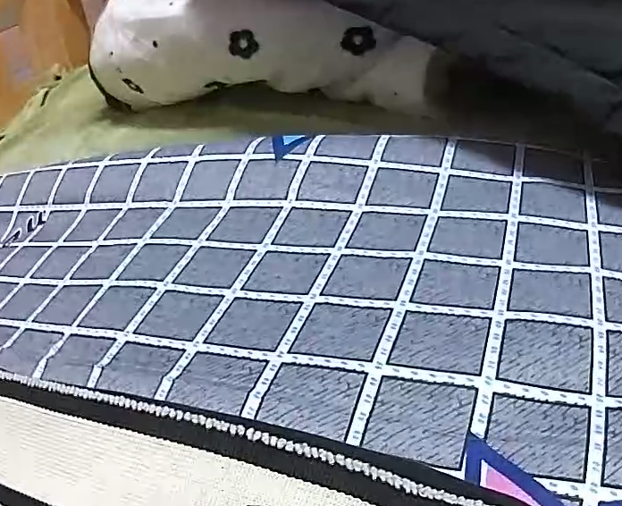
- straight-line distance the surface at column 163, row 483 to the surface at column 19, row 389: 7.5 cm
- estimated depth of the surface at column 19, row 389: 16.9 cm
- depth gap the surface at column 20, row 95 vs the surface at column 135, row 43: 39.1 cm
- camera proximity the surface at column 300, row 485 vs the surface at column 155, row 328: the surface at column 300, row 485
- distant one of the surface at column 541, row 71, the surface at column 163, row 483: the surface at column 541, row 71
